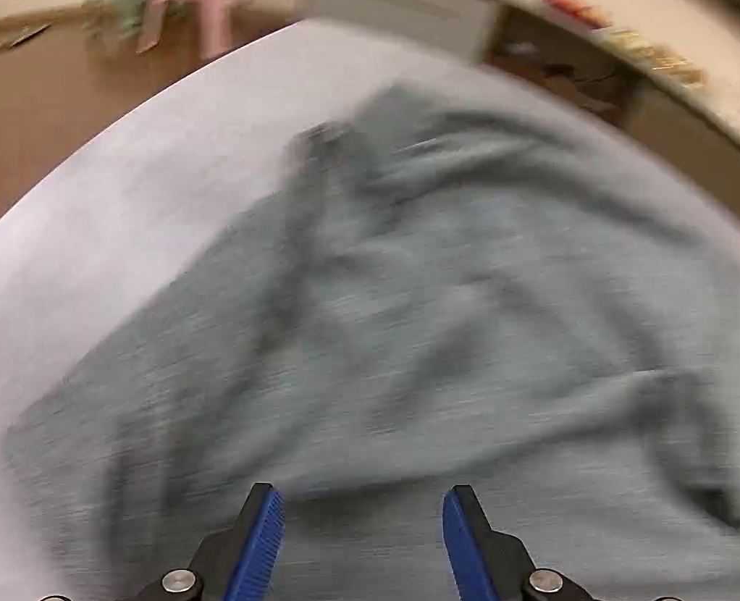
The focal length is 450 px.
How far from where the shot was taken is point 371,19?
1.321 metres

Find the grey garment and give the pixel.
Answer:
(439,339)

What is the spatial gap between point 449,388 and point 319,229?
105 millimetres

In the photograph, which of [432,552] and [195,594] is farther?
[432,552]

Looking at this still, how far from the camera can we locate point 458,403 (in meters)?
0.173

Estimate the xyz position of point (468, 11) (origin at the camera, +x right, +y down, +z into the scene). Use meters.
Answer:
(0.313, -0.957, 1.218)

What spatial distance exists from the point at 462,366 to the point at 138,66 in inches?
73.24

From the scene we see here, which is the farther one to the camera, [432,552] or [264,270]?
[264,270]

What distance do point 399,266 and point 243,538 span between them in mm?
160

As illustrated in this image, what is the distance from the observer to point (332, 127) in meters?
0.295

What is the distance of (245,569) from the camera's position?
0.227 ft

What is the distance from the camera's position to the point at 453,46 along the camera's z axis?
132.1cm

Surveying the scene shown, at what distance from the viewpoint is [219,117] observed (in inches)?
11.24

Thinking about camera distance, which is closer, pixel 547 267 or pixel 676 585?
pixel 676 585

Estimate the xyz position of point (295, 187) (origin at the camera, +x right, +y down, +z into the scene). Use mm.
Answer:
(-41, -64, 245)

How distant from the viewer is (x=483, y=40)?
1267 millimetres

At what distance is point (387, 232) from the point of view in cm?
23.5

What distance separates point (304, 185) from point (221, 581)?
21.6 centimetres
